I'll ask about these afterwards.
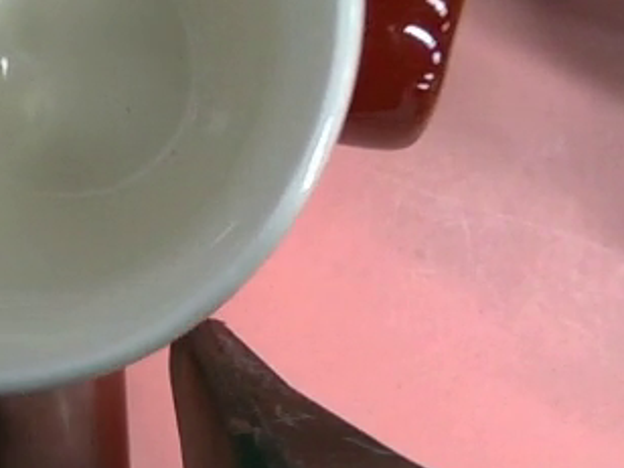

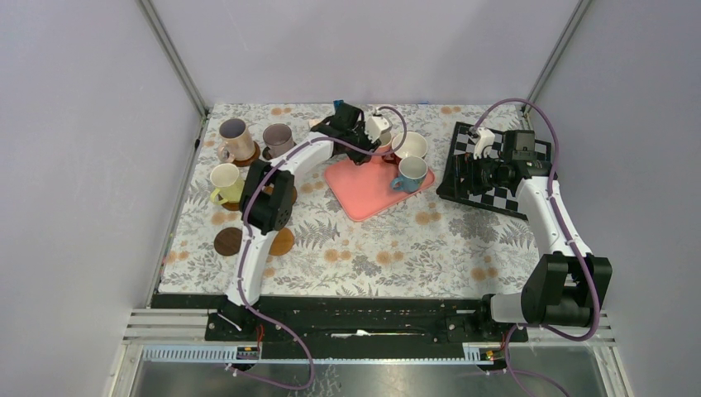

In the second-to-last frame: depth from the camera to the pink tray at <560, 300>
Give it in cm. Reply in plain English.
The camera is separated from the pink tray at <560, 300> by 19.9 centimetres.
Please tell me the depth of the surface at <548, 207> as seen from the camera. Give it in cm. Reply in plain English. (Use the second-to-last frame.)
Seen from the camera, the surface at <548, 207> lies at a depth of 19.7 centimetres.
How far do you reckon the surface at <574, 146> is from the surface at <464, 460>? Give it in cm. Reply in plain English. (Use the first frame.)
Going straight from the surface at <574, 146> to the surface at <464, 460> covers 7.0 centimetres.
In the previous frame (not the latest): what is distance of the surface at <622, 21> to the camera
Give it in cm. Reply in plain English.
Judging by eye, the surface at <622, 21> is 19.5 centimetres from the camera.
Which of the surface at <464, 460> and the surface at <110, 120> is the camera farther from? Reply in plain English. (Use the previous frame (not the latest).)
From the camera's viewpoint, the farther of the surface at <464, 460> and the surface at <110, 120> is the surface at <464, 460>.
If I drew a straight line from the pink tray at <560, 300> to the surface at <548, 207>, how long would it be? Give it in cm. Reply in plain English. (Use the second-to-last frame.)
The surface at <548, 207> lies at a distance from the pink tray at <560, 300> of about 2.0 centimetres.
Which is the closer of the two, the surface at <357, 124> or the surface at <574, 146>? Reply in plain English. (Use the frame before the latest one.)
From the camera's viewpoint, the closer of the surface at <357, 124> and the surface at <574, 146> is the surface at <357, 124>.
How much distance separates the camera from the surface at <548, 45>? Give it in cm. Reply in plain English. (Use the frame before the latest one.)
Measured from the camera, the surface at <548, 45> is 19.3 centimetres away.
